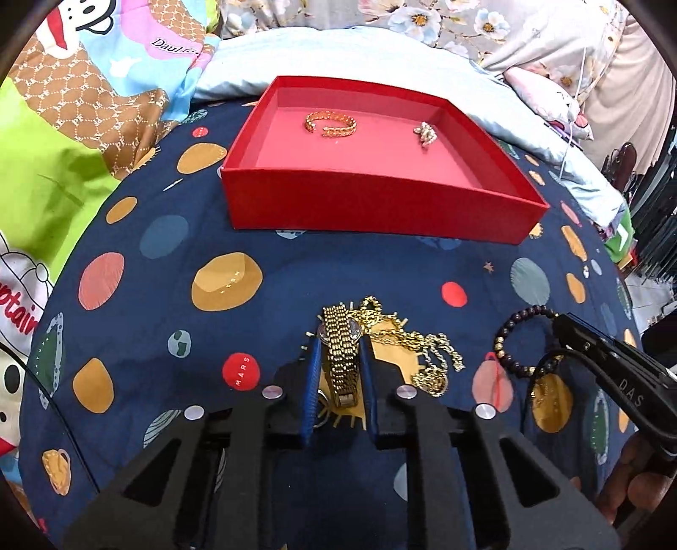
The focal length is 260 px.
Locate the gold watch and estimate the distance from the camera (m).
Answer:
[341, 356], 0.114 m

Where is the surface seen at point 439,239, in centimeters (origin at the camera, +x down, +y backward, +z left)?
(-2.7, -18.4, -7.6)

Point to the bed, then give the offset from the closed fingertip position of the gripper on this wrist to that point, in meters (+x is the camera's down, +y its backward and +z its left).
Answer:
[140,322], offset (-0.007, 0.011, 0.117)

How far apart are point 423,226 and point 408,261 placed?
0.093 ft

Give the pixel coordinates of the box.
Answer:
(381,207)

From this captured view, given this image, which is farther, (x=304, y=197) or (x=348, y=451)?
(x=304, y=197)

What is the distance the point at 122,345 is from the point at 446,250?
0.22 meters

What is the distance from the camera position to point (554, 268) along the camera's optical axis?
19.2cm

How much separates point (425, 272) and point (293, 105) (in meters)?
0.28

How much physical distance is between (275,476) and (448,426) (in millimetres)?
84

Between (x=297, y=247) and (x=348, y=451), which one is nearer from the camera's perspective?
(x=348, y=451)

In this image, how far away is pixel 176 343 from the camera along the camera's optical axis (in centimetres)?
11.5

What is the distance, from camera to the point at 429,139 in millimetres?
268

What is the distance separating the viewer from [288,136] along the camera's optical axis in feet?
0.79

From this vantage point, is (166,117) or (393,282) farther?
(166,117)

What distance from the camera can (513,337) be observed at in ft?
0.48

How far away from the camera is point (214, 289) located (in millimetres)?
139

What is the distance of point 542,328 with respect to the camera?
154mm

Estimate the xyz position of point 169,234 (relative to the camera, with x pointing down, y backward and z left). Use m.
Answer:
(-0.029, -0.158, 0.122)

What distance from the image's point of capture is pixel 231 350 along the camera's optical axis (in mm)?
120
